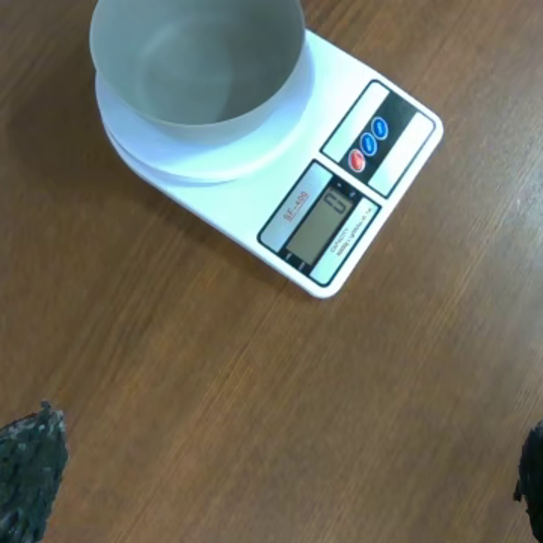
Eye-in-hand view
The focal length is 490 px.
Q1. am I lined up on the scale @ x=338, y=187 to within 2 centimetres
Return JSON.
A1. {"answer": false}

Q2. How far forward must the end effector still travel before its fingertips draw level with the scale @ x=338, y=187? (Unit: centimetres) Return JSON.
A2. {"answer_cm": 24.4}

